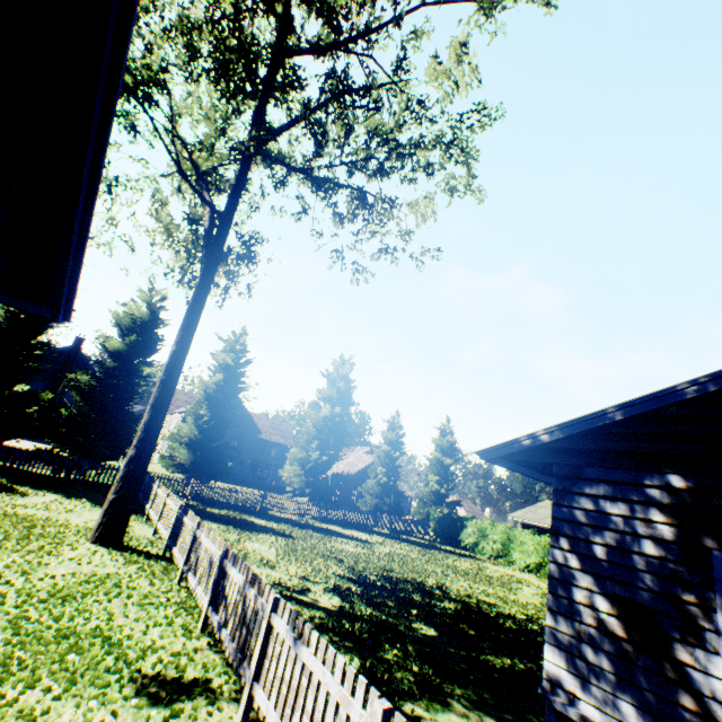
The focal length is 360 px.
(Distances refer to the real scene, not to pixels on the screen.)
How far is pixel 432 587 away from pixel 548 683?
9.93 metres

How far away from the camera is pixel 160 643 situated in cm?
602

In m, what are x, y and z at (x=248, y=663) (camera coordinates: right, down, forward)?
(-1.60, 4.32, 5.15)

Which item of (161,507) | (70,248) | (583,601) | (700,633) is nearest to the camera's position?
(70,248)

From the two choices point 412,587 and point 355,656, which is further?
point 412,587

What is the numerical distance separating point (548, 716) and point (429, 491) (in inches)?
1324

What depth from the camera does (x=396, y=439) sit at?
3491 centimetres

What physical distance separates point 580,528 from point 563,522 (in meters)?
0.27

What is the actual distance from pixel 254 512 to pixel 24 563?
56.3 ft

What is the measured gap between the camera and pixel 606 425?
20.0 feet

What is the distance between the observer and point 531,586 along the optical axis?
20453 millimetres

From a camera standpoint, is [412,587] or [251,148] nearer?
[251,148]

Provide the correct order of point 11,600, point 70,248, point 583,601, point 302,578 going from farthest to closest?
point 302,578, point 11,600, point 583,601, point 70,248

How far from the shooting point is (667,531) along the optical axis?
508 centimetres

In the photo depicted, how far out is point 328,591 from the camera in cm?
1100

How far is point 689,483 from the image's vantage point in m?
5.08

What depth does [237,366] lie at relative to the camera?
27047 mm

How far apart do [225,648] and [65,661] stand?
211cm

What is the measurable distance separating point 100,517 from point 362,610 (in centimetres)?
787

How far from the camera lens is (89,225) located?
3.85 metres

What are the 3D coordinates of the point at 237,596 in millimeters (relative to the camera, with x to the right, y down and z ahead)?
(-2107, 4011, 6156)

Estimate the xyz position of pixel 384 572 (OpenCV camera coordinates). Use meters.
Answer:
(0.96, 8.74, 14.91)

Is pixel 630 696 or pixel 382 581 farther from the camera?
pixel 382 581
